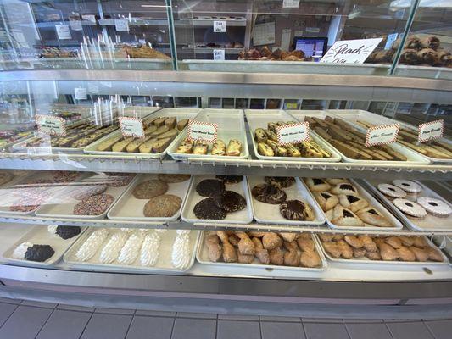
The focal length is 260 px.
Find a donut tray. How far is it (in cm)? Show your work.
Pixel: (255, 263)
Opposite edges: (196, 256), (326, 264)
Size in pixels = sqrt((326 - 196)^2 + (264 - 256)^2) = 130 px
Physical size ≈ 42.7 cm
Depth = focal length * physical size / size in pixels = 260 * 42.7 / 130 = 85.4 cm
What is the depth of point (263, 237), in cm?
86.5
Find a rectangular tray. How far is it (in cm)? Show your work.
Pixel: (159, 264)
Opposite edges: (64, 258), (195, 251)
Size in pixels = sqrt((195 - 64)^2 + (258 - 251)^2) = 131 px
Physical size ≈ 43.1 cm
Depth = focal length * physical size / size in pixels = 260 * 43.1 / 131 = 85.5 cm
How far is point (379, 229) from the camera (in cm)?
77.0
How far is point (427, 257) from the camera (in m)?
0.833
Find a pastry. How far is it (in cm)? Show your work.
Pixel: (162, 206)
Opposite edges: (142, 211), (181, 201)
Size in pixels = sqrt((181 - 142)^2 + (211 - 201)^2) = 40 px
Physical size ≈ 12.8 cm
Depth = focal length * physical size / size in pixels = 260 * 12.8 / 40 = 83.2 cm
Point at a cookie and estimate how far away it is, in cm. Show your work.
Pixel: (93, 205)
Opposite edges: (74, 211), (114, 198)
Size in pixels = sqrt((114 - 74)^2 + (211 - 198)^2) = 42 px
Physical size ≈ 13.4 cm
Depth = focal length * physical size / size in pixels = 260 * 13.4 / 42 = 83.0 cm
